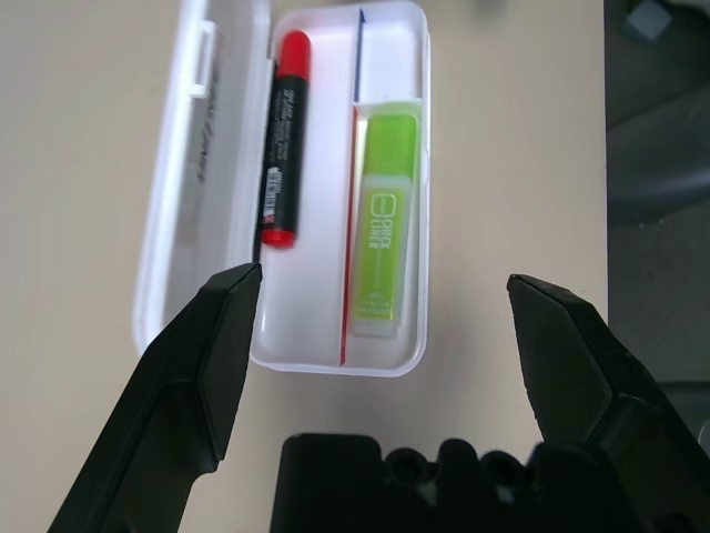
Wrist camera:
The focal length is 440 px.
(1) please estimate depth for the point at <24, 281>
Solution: 256 mm
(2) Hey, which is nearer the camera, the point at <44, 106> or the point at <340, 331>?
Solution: The point at <340, 331>
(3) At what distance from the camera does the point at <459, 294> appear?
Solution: 210 mm
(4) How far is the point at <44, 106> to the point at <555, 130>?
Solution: 313 mm
